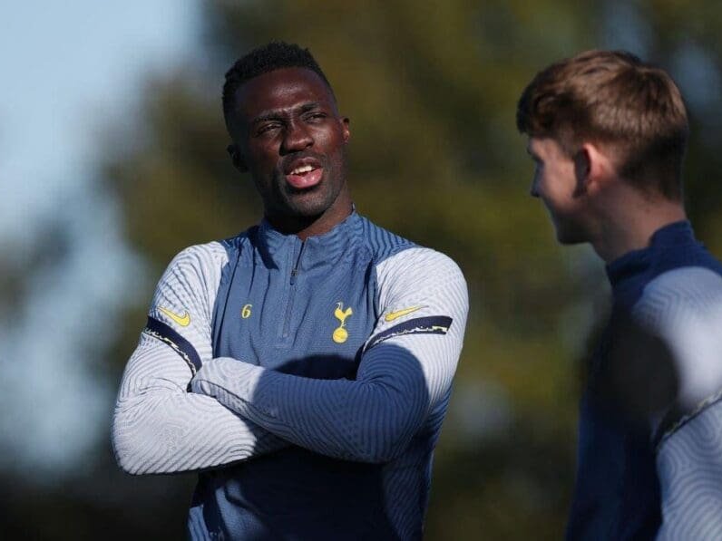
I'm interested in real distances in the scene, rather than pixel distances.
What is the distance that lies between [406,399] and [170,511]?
20.7 meters

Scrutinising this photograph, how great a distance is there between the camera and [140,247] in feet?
96.3

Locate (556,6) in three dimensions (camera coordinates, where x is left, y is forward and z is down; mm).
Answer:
(-1844, 29989, -2491)

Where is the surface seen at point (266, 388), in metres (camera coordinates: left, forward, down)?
(0.24, 8.00, 0.30)

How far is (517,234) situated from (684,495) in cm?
2230

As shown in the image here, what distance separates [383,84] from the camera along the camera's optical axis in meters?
29.5

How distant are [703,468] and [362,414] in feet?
7.10

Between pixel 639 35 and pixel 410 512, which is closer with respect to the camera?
pixel 410 512

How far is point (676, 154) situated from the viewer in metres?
6.35

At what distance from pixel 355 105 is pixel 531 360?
3176 millimetres

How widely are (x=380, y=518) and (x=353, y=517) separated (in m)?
0.11

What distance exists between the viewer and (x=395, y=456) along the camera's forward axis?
798 centimetres

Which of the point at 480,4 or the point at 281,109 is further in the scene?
the point at 480,4

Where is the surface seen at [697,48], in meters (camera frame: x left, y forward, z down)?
(-3.06, 28.93, -2.02)

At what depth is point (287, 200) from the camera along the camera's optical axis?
8937mm

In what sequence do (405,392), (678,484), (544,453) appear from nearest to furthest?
1. (678,484)
2. (405,392)
3. (544,453)

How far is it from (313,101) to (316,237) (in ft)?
1.51

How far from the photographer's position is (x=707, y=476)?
580cm

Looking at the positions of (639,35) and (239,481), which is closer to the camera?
(239,481)

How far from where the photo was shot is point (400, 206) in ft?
92.0

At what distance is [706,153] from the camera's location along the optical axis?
28.4m

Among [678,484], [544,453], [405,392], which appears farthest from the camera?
[544,453]

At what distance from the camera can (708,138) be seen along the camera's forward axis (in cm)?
2851
